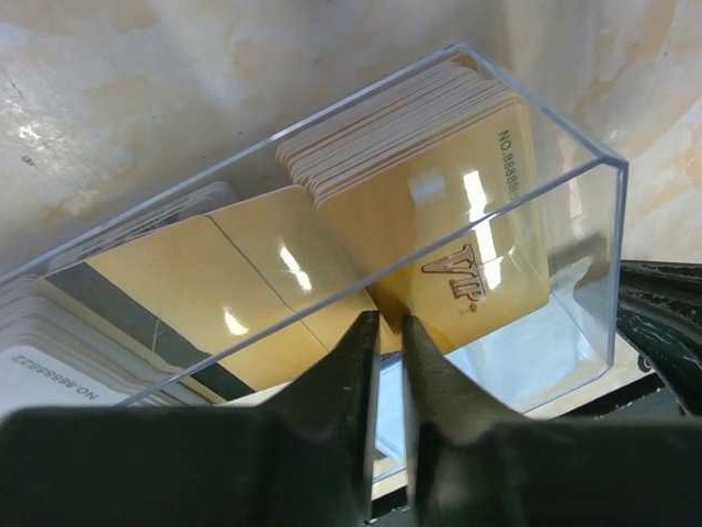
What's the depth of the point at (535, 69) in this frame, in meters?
It's 0.136 m away.

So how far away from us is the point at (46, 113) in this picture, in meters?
Estimated at 0.114 m.

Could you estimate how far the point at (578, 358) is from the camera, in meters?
Roughly 0.271 m.

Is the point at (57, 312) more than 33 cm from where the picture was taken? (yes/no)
No.

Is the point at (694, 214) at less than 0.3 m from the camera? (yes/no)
Yes.

